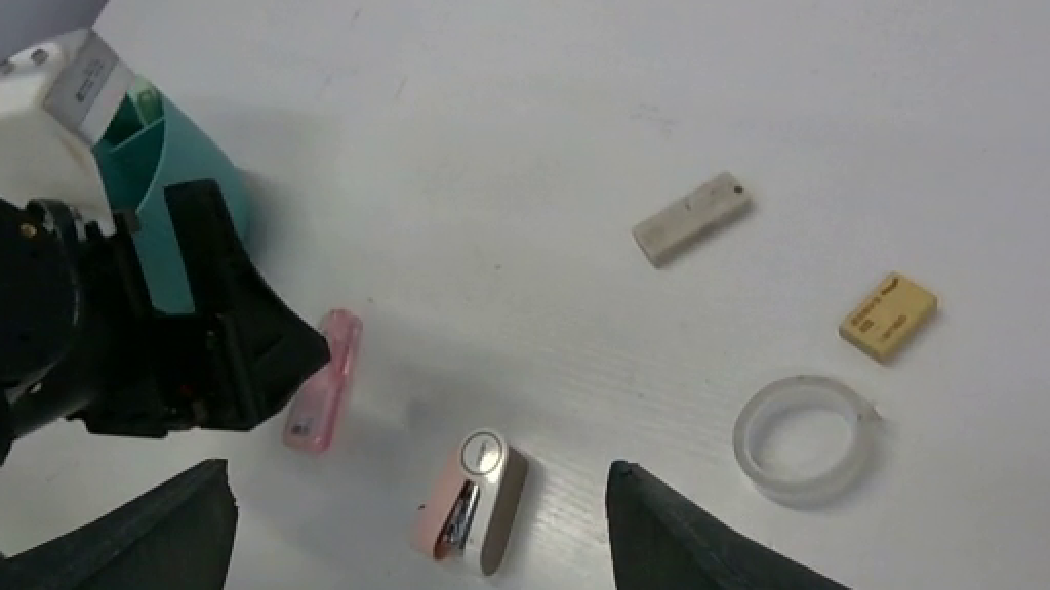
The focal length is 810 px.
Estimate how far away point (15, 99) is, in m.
0.276
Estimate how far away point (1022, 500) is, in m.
0.297
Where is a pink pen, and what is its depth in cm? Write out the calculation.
Pixel: (318, 404)
Edge pixels: (303, 449), (346, 310)
Size in the image = √((346 − 303)² + (449 − 310)²) = 145 px
Physical size ≈ 8.2 cm
Distance = focal length × physical size ÷ size in the image = 810 × 8.2 ÷ 145 = 45.8 cm
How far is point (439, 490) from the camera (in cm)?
37.6
